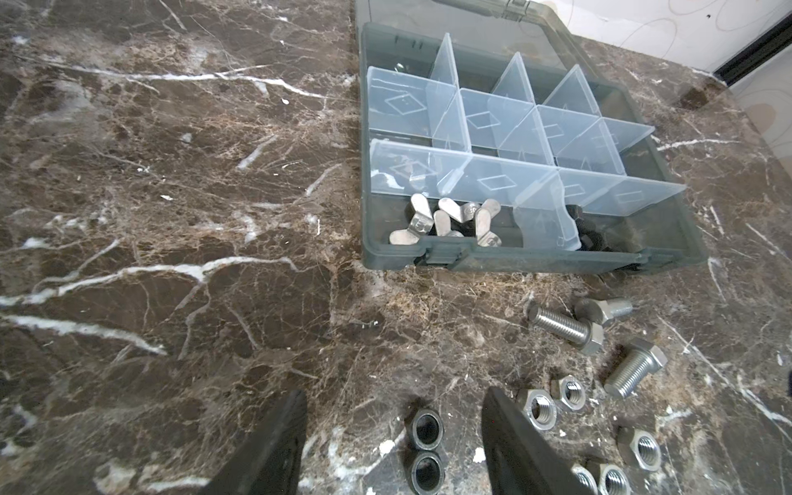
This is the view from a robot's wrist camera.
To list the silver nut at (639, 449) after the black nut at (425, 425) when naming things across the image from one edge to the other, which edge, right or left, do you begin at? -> left
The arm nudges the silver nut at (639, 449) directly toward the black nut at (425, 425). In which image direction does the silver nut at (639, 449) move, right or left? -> left
